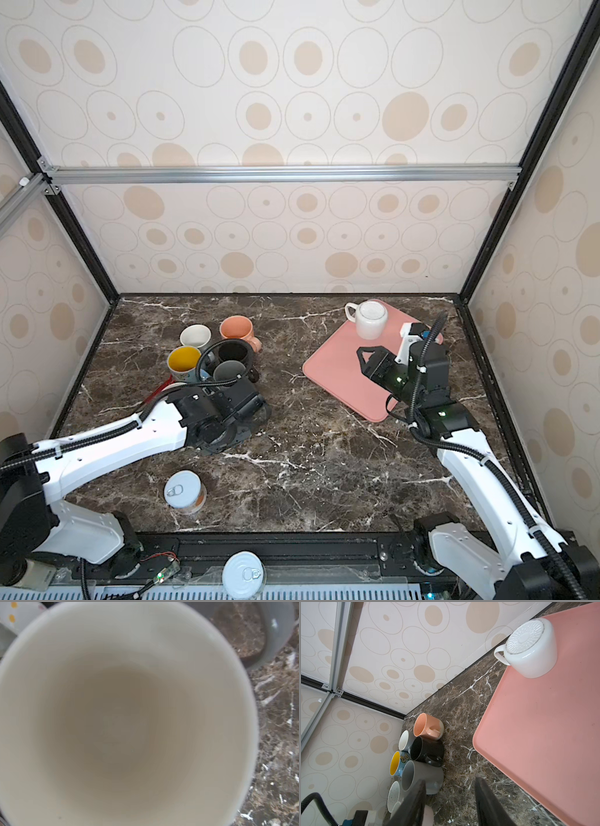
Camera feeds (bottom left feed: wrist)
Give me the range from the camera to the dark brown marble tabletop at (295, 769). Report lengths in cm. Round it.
Approximately 23 cm.
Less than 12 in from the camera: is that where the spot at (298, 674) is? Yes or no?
Yes.
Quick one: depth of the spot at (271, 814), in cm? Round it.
Approximately 23 cm.
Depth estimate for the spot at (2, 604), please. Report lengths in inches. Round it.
Approximately 3 in.
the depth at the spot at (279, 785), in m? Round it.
Approximately 0.23 m.
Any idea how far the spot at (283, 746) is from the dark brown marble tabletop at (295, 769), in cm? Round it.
Approximately 3 cm.
